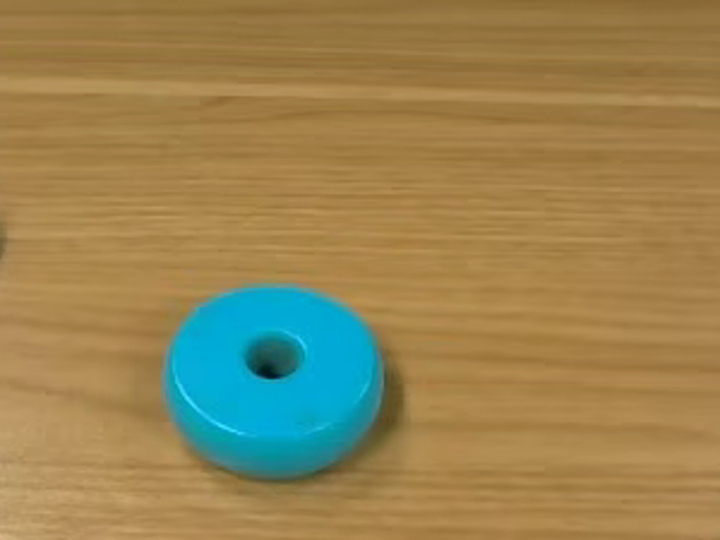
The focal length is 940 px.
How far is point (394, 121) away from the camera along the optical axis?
1.300 feet

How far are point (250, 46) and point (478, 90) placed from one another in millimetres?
110

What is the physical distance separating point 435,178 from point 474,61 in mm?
96

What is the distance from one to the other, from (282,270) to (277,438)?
0.087 m

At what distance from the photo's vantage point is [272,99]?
403 mm

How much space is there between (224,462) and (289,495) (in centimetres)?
2.1

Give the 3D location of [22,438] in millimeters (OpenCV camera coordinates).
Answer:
(-97, 48, 270)

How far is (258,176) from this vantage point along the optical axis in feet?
1.193

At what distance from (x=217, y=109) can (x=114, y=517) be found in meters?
0.196

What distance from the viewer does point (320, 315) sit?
0.934 feet

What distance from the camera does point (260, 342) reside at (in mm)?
278

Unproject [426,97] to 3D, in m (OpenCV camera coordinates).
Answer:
(0.029, -0.077, 0.412)

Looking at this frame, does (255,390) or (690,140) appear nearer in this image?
(255,390)

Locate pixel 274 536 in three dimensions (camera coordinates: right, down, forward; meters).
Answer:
(-0.023, 0.069, 0.254)

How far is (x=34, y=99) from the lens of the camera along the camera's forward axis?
0.392 metres

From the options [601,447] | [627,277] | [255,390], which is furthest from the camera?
[627,277]

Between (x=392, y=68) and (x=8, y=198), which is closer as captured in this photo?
(x=8, y=198)

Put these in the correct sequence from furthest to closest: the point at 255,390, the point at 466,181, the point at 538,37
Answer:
the point at 538,37
the point at 466,181
the point at 255,390

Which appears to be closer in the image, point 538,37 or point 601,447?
point 601,447

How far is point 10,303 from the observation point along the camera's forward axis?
0.307 m

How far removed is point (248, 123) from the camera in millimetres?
390

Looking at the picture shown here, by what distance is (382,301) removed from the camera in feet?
1.048

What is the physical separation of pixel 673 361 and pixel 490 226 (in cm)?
8.0
